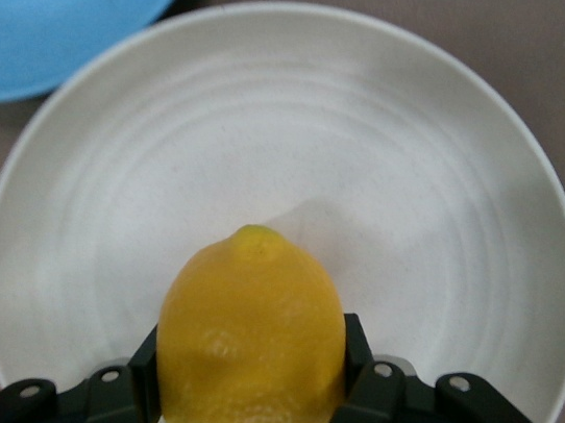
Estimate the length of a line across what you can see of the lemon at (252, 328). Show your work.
Physical span ~ 5.7 cm
Opposite edges: (157, 328), (344, 328)
Span in the image = 344 - 157 = 187 px
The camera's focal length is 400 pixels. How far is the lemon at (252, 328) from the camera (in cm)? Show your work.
Distance = focal length * physical span / span in the image = 400 * 5.7 / 187 = 12.2 cm
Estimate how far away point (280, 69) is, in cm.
14.8
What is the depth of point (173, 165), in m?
0.161
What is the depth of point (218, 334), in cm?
11.1
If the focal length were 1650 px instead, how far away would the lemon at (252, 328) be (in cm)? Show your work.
Distance = focal length * physical span / span in the image = 1650 * 5.7 / 187 = 50.3 cm
